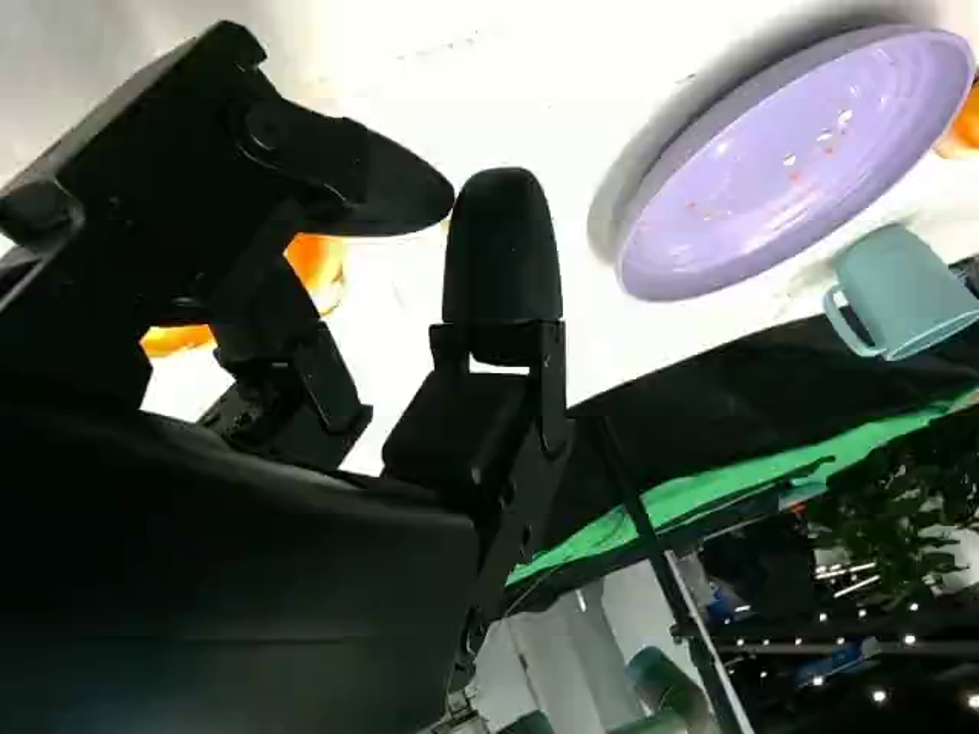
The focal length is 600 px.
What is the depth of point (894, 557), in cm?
164.5
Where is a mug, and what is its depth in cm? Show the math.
Pixel: (903, 291)
Endpoints: (861, 239), (926, 348)
Span in pixels = sqrt((926 - 861)^2 + (348 - 239)^2) = 127 px
Real span: about 10.6 cm
Distance = focal length * real span / span in pixels = 600 * 10.6 / 127 = 50.1 cm
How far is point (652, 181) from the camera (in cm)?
29.0
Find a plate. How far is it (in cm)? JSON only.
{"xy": [796, 161], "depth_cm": 35.4}
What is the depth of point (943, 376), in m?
0.76
